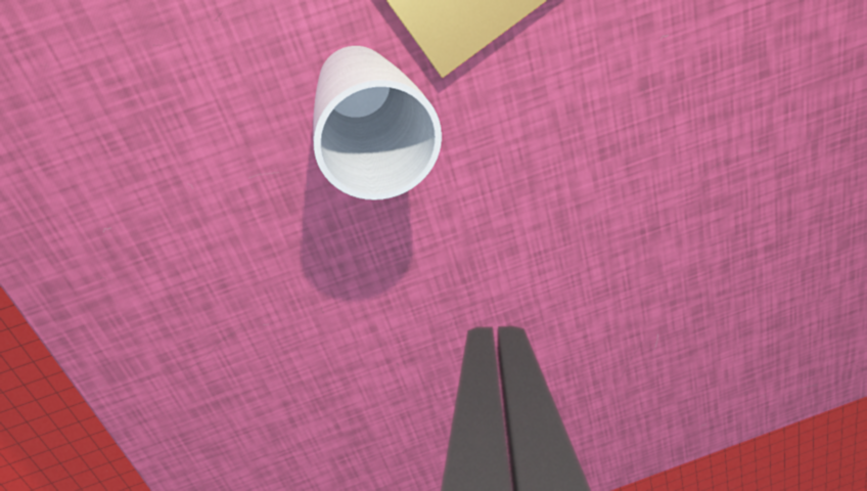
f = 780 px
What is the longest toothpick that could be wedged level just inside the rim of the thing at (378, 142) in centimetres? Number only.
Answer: 5
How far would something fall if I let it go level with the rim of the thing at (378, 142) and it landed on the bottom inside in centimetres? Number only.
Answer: 8
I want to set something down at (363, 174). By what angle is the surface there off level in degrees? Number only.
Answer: 85
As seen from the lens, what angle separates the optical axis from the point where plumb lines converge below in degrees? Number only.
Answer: 33
